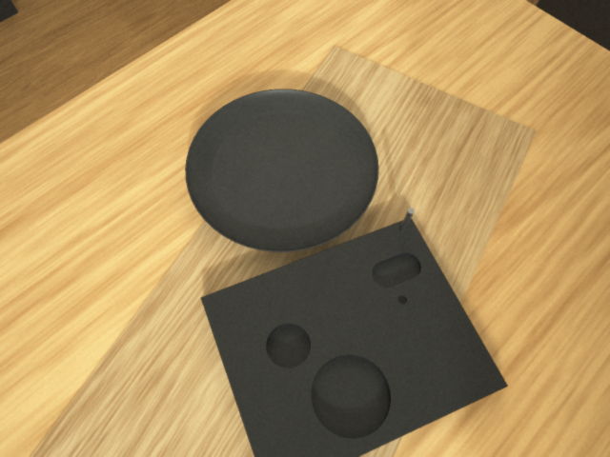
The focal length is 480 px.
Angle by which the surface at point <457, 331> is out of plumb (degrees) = 90
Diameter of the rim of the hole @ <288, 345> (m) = 0.032
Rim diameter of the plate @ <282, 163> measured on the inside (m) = 0.161
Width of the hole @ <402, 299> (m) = 0.007
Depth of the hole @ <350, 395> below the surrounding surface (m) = 0.009
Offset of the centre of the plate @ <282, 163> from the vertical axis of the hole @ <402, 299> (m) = 0.149
